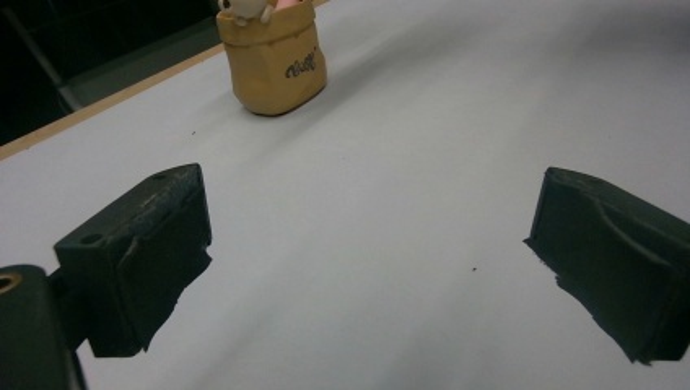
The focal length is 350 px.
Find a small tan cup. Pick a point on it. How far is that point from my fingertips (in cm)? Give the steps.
Where the fingertips would meet: pixel (376, 201), depth ≈ 11.2 cm
Small tan cup: pixel (277, 60), depth ≈ 27.1 cm
Forward = object depth - fingertip depth = 27.1 - 11.2 = 15.9 cm
Right of the fingertips ≈ -6.2 cm
Down from the fingertips ≈ -10.5 cm
Distance = sqrt(forward^2 + right^2 + down^2) = sqrt(15.9^2 + (-6.2)^2 + (-10.5)^2) = 20.0 cm
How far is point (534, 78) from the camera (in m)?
0.281
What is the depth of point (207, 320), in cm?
16.4
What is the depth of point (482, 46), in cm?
34.1
